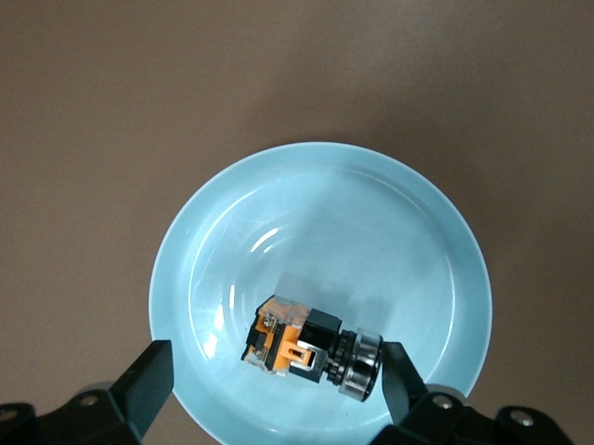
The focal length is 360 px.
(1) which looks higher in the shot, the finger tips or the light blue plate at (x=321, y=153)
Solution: The light blue plate at (x=321, y=153).
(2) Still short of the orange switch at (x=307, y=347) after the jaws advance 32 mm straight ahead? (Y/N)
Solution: N.
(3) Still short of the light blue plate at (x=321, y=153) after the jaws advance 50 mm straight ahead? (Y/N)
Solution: N.
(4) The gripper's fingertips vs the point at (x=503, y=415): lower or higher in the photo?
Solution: Higher.
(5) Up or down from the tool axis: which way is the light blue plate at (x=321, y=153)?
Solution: Up.
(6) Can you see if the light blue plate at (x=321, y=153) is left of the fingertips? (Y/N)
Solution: N.
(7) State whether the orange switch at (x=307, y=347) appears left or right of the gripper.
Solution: Right.
